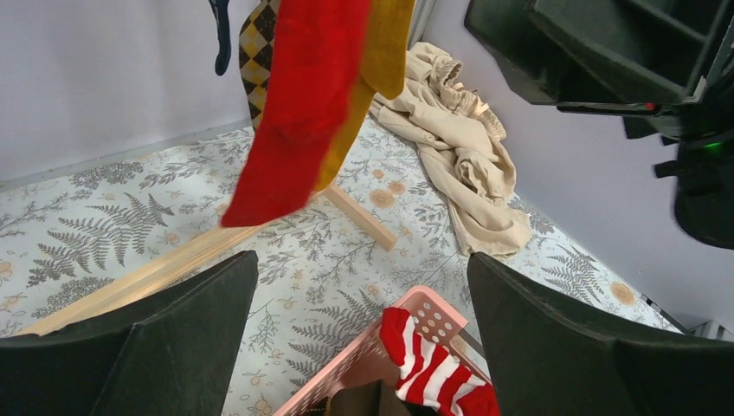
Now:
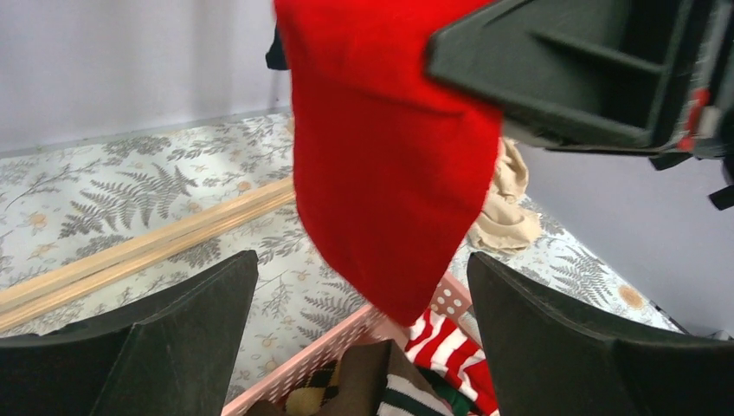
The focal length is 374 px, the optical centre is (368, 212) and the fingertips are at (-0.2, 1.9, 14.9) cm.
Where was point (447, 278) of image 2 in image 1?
[435, 301]
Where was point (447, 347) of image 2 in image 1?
[438, 376]
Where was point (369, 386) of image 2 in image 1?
out of view
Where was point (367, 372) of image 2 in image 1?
[360, 412]
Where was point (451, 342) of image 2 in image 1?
[443, 371]
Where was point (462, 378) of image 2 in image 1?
[455, 411]
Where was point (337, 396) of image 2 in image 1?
out of view
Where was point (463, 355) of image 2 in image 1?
[456, 384]
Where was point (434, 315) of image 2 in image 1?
[424, 342]
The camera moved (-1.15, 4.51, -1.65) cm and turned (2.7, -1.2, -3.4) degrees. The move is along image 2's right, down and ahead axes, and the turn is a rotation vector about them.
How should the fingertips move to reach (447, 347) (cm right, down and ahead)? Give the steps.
In image 1: (438, 376)
Lens distortion: small
Corrected for the turn = (438, 376) rotated by (-2.7, 1.2, 3.4) degrees = (437, 402)
Shift in y = 402 - 347 = 55 px
Pixels from centre = 402 - 212 = 190 px
Depth = (focal length * move down - pixels from centre * move ahead) / shift = (374 * 4.51 - 190 * (-1.65)) / 55 = (1686.74 - (-313.5)) / 55 = 2000.24 / 55 = 36.4 cm
Right of the camera = (x - centre x) * depth / focal length = (447 - 368) * 36.4 / 374 = 7.7 cm
Down from the camera = (y - centre y) * depth / focal length = (347 - 212) * 36.4 / 374 = 13.1 cm
Offset = (right, down, depth) - fingertips = (7.7, 13.1, 36.4) - (-0.2, 1.9, 14.9) = (7.9, 11.2, 21.5) cm
Is that point where the fingertips would close? no
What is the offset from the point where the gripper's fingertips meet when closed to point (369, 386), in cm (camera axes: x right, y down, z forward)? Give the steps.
In image 1: out of view, so can't triangulate
Estimated depth: about 27.5 cm
Right of the camera = (x - centre x) * depth / focal length = (369 - 368) * 27.5 / 374 = 0.1 cm
Down from the camera = (y - centre y) * depth / focal length = (386 - 212) * 27.5 / 374 = 12.8 cm
Offset = (right, down, depth) - fingertips = (0.1, 12.8, 27.5) - (-0.2, 1.9, 14.9) = (0.3, 10.9, 12.6) cm
Is that point where the fingertips would close? no
